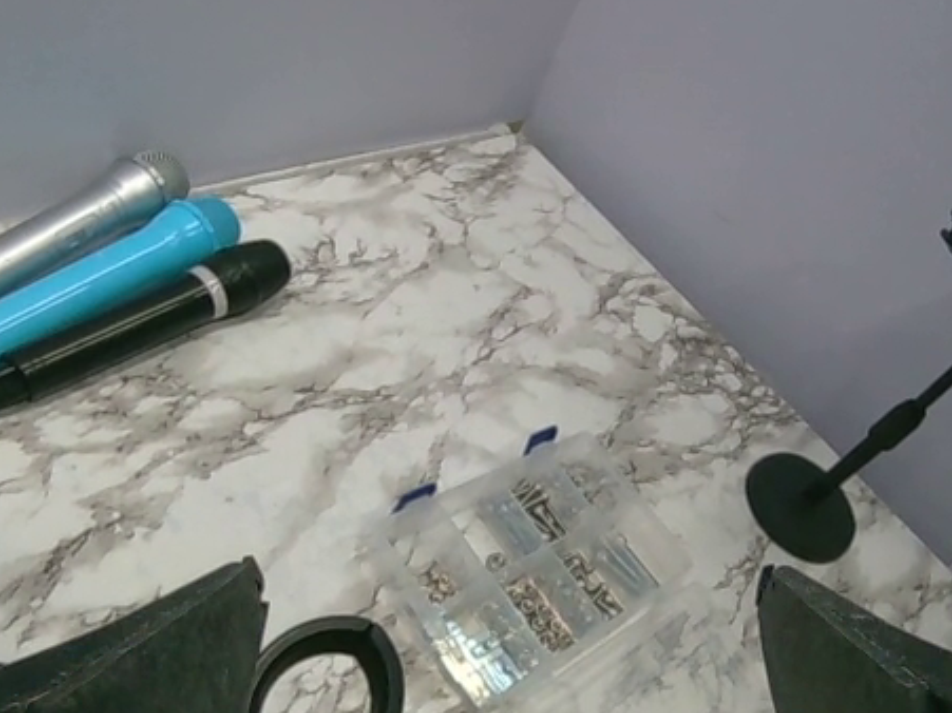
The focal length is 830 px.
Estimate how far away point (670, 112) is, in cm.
82.7
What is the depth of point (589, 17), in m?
0.840
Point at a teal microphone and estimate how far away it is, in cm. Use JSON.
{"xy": [193, 228], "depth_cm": 57.2}
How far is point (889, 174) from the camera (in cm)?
72.1
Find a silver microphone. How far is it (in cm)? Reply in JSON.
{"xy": [138, 186], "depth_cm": 57.8}
